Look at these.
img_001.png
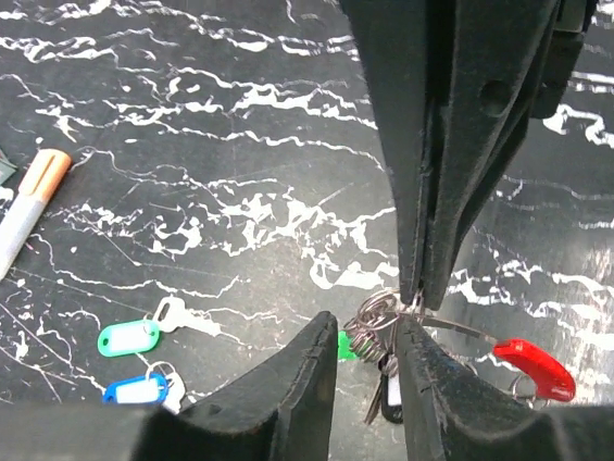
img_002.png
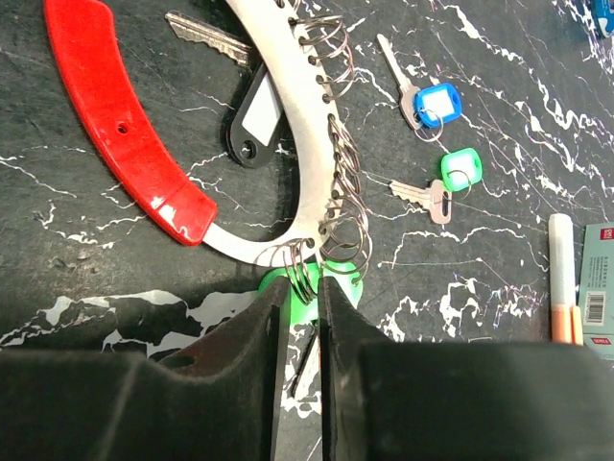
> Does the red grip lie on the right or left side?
left
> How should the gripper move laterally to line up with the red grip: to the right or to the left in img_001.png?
right
